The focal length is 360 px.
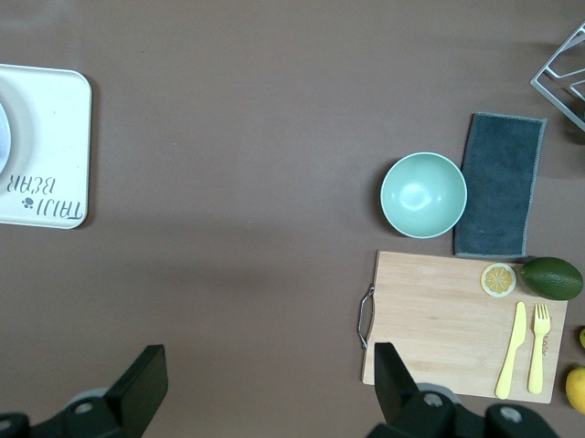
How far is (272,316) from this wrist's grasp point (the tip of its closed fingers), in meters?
0.463

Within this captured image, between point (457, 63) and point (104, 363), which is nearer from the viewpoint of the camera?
point (457, 63)

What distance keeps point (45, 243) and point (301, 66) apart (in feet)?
1.752

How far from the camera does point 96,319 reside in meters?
0.620

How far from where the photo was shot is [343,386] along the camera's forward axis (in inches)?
24.43

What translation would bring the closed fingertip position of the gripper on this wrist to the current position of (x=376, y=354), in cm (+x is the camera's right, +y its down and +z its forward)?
(4.4, -0.5, -2.1)

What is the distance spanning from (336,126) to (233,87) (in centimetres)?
18.3

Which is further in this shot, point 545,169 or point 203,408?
point 203,408

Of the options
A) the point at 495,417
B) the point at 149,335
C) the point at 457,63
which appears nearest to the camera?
the point at 495,417

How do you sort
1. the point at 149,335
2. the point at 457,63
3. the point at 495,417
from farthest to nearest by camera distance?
1. the point at 149,335
2. the point at 457,63
3. the point at 495,417

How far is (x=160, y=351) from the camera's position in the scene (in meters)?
0.147

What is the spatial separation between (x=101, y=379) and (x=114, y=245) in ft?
0.801

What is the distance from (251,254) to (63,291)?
34.1cm

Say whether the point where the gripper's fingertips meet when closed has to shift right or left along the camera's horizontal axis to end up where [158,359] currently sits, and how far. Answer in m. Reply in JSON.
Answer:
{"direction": "left", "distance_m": 0.043}

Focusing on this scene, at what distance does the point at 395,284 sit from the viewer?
593mm

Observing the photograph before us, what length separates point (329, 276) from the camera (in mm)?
606

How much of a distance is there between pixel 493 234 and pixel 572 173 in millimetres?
165

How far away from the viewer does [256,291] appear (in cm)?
61.0

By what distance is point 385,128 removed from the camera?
58.4 centimetres

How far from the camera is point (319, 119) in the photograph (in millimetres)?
585

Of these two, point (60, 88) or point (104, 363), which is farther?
point (104, 363)

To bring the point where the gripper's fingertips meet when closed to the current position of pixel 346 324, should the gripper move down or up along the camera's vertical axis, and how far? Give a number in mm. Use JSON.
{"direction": "down", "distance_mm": 121}

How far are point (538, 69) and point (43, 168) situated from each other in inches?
33.19

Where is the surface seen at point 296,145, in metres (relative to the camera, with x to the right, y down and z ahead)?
(0.003, -0.125, 0.589)

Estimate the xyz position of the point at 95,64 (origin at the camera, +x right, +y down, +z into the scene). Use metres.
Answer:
(-0.332, -0.261, 0.584)

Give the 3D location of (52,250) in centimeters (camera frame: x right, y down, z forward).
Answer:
(-42.2, 5.3, 61.1)

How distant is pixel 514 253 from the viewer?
1.951 feet
